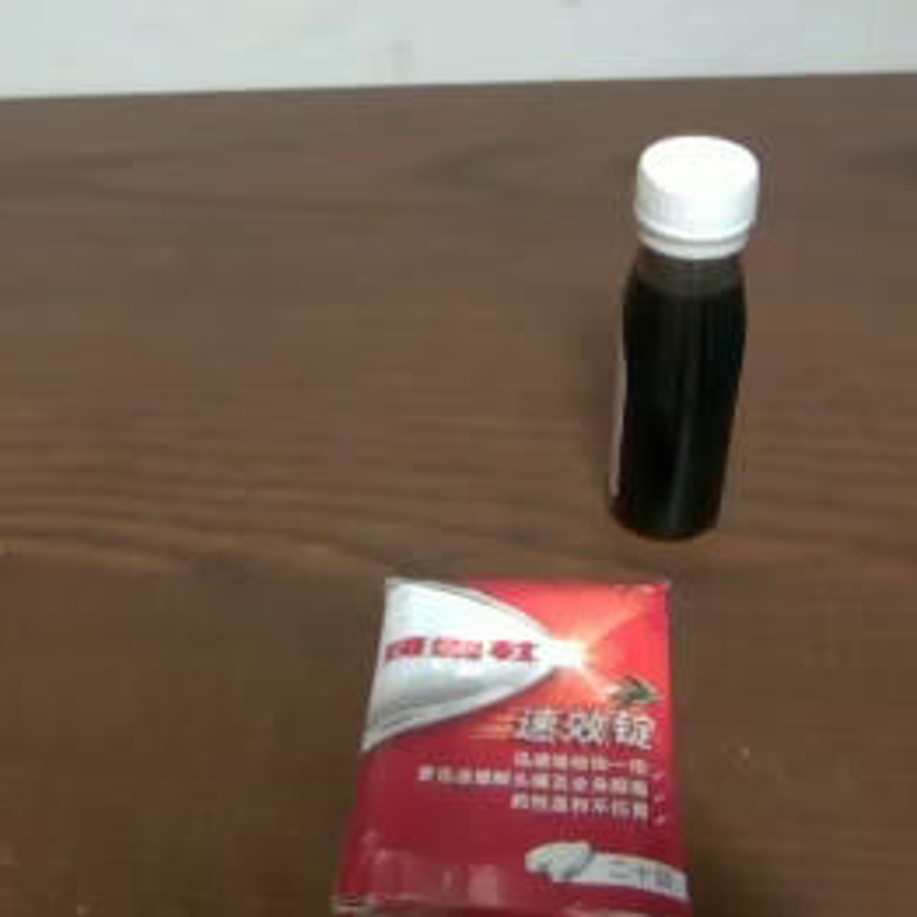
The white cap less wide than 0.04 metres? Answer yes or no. yes
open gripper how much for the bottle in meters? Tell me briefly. In reality, the bottle is 0.032 metres wide.
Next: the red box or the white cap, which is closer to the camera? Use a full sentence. Of the red box and the white cap, the camera is closer to the red box.
